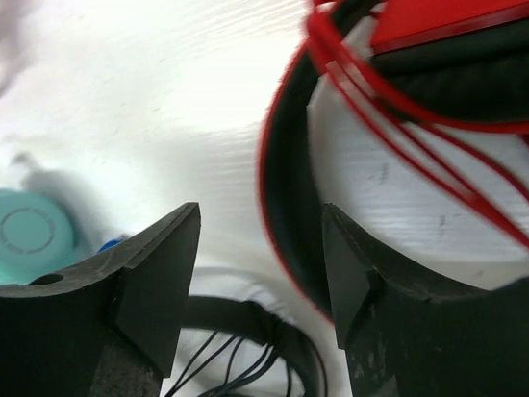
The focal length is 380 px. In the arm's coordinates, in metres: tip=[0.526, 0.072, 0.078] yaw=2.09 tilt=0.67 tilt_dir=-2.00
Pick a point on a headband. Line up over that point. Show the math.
Headband: at (289, 176)
Going straight down, the gripper lands at: (281, 191)
Gap right in the picture ≈ 0.001 m
Gap up in the picture ≈ 0.005 m
Picture right, in the arm's axes = (cos(yaw), sin(yaw)) = (cos(2.09), sin(2.09)) = (-0.496, 0.868)
Picture up, in the arm's axes = (-sin(yaw), cos(yaw)) = (-0.868, -0.496)
Move = gap right · picture right + gap up · picture up = 0.001 · (-0.496, 0.868) + 0.005 · (-0.868, -0.496) = (-0.005, -0.002) m
Goal = tip + move = (0.526, 0.072) + (-0.005, -0.002) = (0.521, 0.070) m
Length of the move = √((-0.005)² + (-0.002)²) = 0.005 m
Lined up before the move (within 0.02 m)? 0.005 < 0.02, so yes
